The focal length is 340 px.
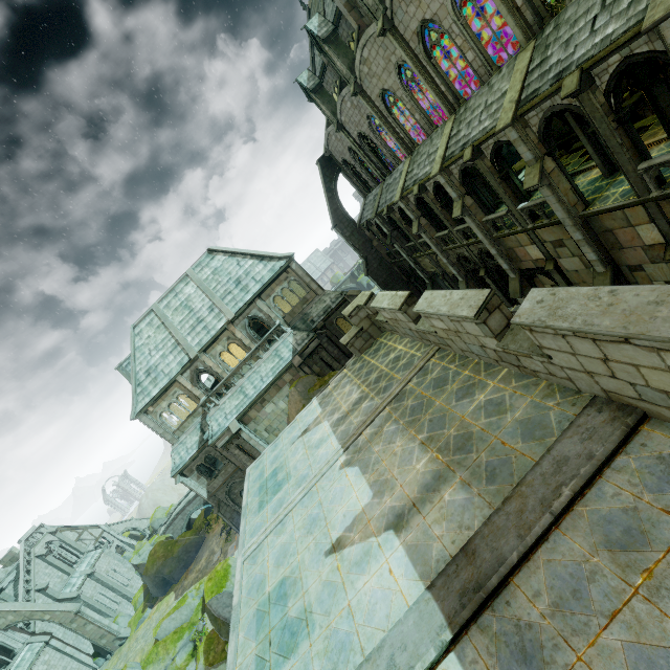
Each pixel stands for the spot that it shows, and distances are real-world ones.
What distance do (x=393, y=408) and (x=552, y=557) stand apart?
17.6 feet

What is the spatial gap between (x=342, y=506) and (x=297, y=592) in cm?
190

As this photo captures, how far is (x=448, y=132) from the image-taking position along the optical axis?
784 inches

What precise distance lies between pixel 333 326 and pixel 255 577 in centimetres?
2198

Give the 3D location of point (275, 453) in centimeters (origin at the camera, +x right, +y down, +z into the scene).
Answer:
(-240, 482, 1360)

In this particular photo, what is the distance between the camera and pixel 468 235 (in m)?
24.1

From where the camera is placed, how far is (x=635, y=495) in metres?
4.15

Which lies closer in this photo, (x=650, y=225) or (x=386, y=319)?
(x=386, y=319)

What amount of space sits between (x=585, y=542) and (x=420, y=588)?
2452 mm

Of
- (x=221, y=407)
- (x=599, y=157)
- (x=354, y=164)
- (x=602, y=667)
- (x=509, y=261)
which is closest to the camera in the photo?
(x=602, y=667)

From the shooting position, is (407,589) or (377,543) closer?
(407,589)

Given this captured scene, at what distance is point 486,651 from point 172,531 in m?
58.3

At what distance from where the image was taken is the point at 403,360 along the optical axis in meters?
11.2

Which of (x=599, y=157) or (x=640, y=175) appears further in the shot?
(x=599, y=157)

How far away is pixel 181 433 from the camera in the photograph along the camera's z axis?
1132 inches

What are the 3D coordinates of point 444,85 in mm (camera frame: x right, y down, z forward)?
(6327, -14440, 19375)

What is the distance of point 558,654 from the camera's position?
365cm

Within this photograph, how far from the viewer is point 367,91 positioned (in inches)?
964

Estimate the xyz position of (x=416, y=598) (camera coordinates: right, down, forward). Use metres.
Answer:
(1.24, 4.02, 5.11)

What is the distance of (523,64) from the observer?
46.6ft

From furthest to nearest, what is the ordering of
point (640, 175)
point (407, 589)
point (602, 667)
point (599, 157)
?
point (599, 157) → point (640, 175) → point (407, 589) → point (602, 667)

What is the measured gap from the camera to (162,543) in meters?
36.6

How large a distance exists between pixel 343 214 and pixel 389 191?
859 centimetres
